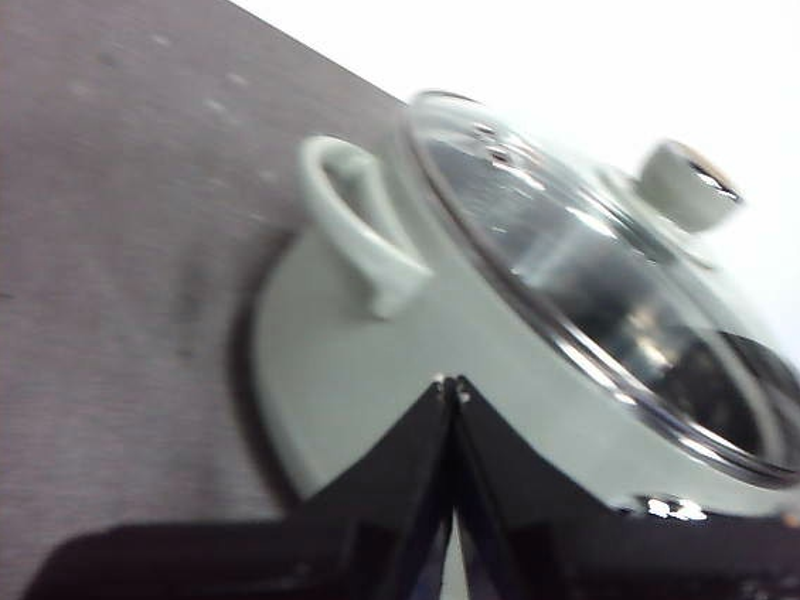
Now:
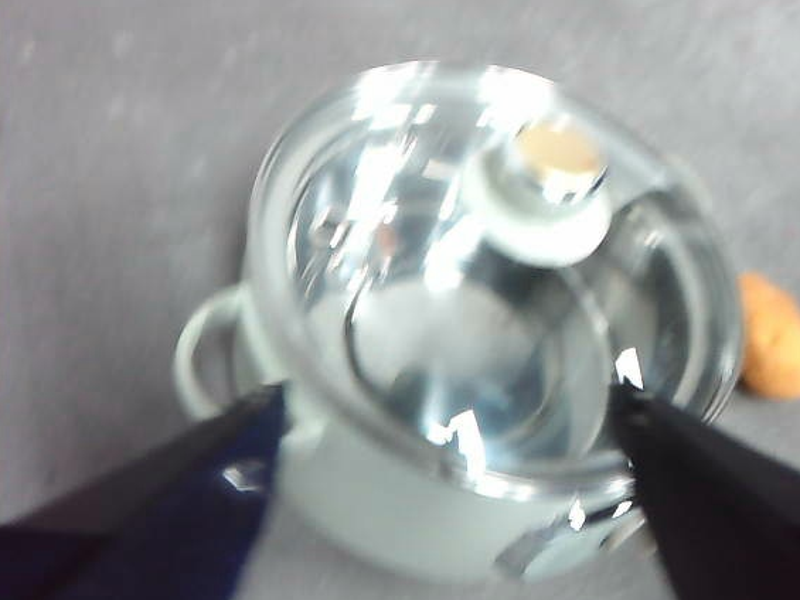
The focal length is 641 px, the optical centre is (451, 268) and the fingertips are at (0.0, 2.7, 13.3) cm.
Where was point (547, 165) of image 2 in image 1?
[704, 164]
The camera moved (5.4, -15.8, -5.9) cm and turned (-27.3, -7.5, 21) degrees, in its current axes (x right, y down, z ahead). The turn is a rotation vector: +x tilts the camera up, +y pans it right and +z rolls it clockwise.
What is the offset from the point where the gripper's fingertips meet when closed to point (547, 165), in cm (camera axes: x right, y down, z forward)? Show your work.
Same point in image 1: (704, 164)
Lens distortion: small
Without the rotation = (704, 164) rotated by (27.3, 7.5, -21) degrees = (752, -370)
Shift in y = -370 − 165 = -535 px
Pixels from centre = -370 − 268 = -638 px
Depth = (focal length × move down − pixels from centre × move ahead) ÷ shift = (641 × (-15.8) − (-638) × (-5.9)) ÷ (-535) = (-10127.8 − 3764.2) ÷ (-535) = -13892 ÷ (-535) = 26.0 cm
Right of the camera = (x − centre x) × depth ÷ focal length = (547 − 451) × 26.0 ÷ 641 = 3.9 cm
Down from the camera = (y − centre y) × depth ÷ focal length = (165 − 268) × 26.0 ÷ 641 = -4.2 cm
Offset = (right, down, depth) − fingertips = (3.9, -4.2, 26.0) − (0.0, 2.7, 13.3) = (3.9, -6.9, 12.7) cm
Between the fingers? no
